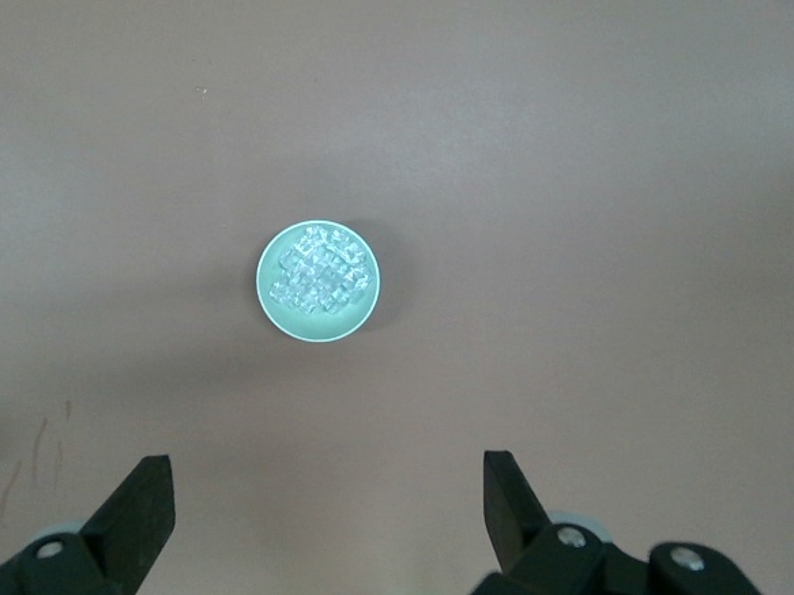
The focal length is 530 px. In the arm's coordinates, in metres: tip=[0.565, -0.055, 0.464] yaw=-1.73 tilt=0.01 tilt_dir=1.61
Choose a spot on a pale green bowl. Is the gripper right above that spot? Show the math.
Pale green bowl: at (320, 326)
Where the gripper would land: (352, 277)
Gap right in the picture ≈ -0.038 m
Gap up in the picture ≈ -0.056 m
Picture right, in the arm's axes = (cos(yaw), sin(yaw)) = (cos(-1.73), sin(-1.73)) = (-0.159, -0.987)
Picture up, in the arm's axes = (-sin(yaw), cos(yaw)) = (0.987, -0.159)
Move = gap right · picture right + gap up · picture up = -0.038 · (-0.159, -0.987) + (-0.056) · (0.987, -0.159) = (-0.049, 0.046) m
New position = tip + move = (0.565, -0.055) + (-0.049, 0.046) = (0.516, -0.009) m
Distance to move = √((-0.049)² + 0.046²) = 0.067 m
Lined up (within 0.02 m)? 0.067 ≥ 0.02, so no
